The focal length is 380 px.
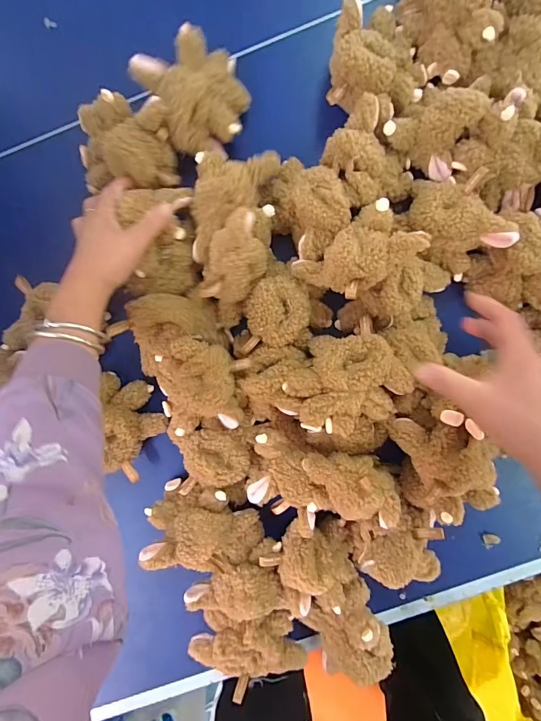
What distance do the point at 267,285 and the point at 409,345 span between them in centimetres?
17.3

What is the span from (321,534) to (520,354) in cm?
29.9

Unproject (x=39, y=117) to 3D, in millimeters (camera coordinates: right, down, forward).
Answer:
(-361, -380, 594)

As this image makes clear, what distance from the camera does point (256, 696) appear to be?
1.562ft

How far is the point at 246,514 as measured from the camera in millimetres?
469

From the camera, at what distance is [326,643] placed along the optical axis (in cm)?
47.5

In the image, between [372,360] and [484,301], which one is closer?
[484,301]

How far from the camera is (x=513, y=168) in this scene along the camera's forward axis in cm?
42.6

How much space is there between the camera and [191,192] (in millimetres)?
435

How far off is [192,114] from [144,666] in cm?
70.7

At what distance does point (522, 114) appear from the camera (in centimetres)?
41.4

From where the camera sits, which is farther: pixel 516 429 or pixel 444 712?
pixel 444 712

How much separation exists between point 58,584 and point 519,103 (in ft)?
1.97

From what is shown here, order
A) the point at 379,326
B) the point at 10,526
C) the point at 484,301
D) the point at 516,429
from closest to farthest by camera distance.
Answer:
1. the point at 10,526
2. the point at 516,429
3. the point at 484,301
4. the point at 379,326

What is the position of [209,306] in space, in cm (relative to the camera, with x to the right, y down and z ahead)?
(-7.3, -6.5, 45.9)

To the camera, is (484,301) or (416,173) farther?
(416,173)

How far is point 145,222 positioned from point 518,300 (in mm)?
427

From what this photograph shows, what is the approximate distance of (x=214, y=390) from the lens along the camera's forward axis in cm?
43.2

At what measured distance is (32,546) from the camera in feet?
0.80

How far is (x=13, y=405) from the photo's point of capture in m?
0.30

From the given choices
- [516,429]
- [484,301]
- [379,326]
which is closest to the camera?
[516,429]

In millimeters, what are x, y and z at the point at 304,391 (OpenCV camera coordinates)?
(38, 34, 418)

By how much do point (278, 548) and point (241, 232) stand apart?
0.37m
